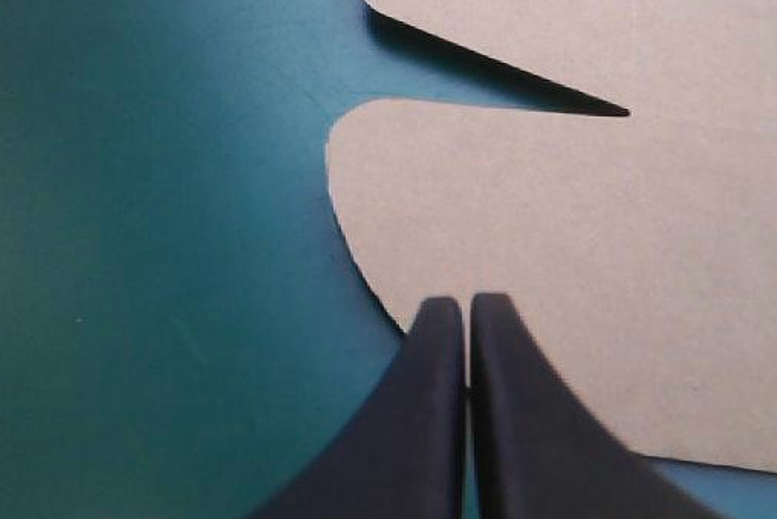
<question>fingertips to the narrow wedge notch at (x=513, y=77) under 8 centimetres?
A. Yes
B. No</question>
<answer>B.</answer>
